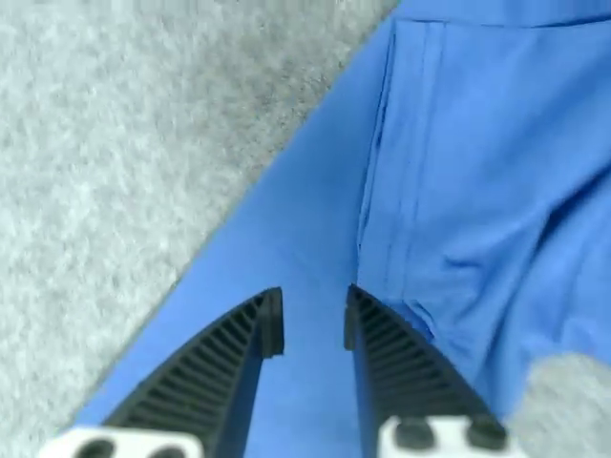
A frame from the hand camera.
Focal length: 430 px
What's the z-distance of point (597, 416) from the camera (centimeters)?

around 18.3 cm

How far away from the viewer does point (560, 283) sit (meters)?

around 0.168 m

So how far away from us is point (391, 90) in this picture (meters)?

around 0.167 m

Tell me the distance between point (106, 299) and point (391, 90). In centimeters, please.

around 16.1 cm

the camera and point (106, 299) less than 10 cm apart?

no

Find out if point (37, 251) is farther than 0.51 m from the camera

no

